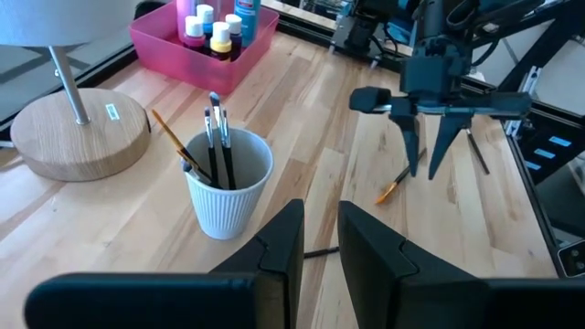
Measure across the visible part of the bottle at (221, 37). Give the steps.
Actual span ≈ 5.8 cm
Endpoints: (221, 22), (221, 60)
Span in pixels = 60 − 22 = 38 px
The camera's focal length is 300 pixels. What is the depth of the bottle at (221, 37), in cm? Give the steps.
Distance from the camera = focal length × actual span ÷ span in pixels = 300 × 5.8 ÷ 38 = 45.8 cm
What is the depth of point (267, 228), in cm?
8.1
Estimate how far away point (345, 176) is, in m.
0.440
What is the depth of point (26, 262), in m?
0.275
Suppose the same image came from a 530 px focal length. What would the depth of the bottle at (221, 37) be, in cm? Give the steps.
Distance from the camera = focal length × actual span ÷ span in pixels = 530 × 5.8 ÷ 38 = 80.9 cm
